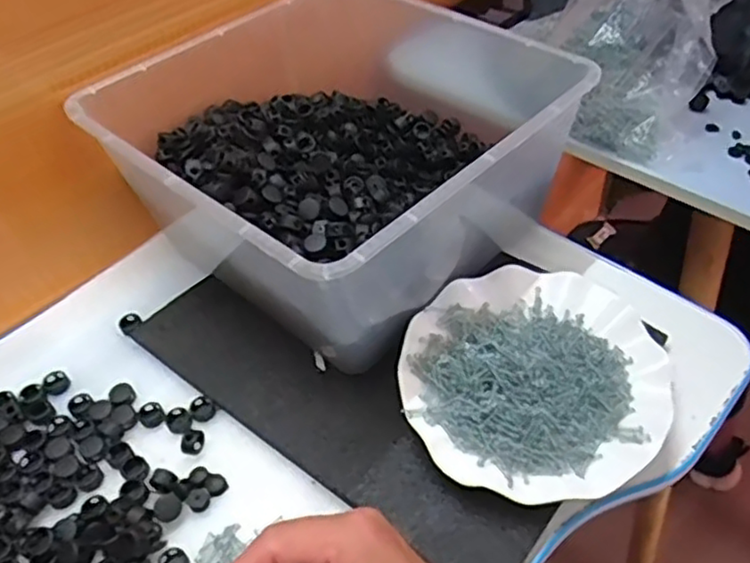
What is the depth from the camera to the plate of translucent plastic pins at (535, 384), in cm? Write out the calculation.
Edges: (397, 384), (671, 384)
Actual span across the line of sight ≈ 19.0 cm
Span in the image = 671 - 397 = 274 px
Focal length ≈ 670 px
Depth = focal length · actual span / span in the image = 670 · 19.0 / 274 = 46.5 cm
